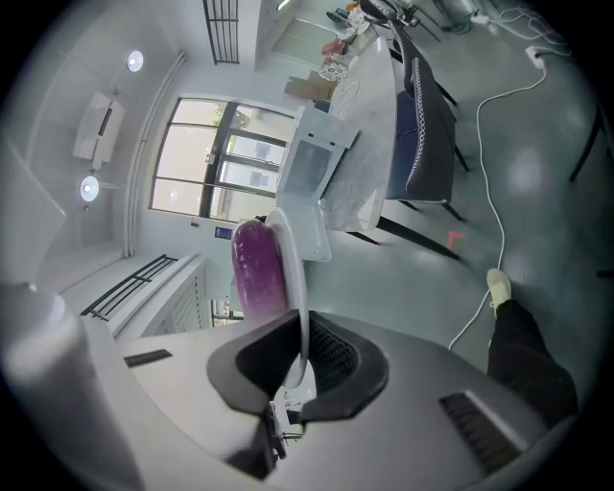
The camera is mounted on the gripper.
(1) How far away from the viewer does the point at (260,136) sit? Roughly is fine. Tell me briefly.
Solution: About 3.3 m.
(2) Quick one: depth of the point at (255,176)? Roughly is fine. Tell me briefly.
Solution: Close to 3.5 m.
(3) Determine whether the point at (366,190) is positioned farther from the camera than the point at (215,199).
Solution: No
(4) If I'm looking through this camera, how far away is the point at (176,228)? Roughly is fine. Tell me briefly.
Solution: The point at (176,228) sits about 3.0 m away.
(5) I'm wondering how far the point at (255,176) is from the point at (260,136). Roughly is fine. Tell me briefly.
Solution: Just about 1.1 m.
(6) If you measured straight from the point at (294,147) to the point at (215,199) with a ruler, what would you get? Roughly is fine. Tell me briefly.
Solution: ~3.8 m
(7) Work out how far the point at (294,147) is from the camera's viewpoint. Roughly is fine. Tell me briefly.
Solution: About 0.5 m from the camera.
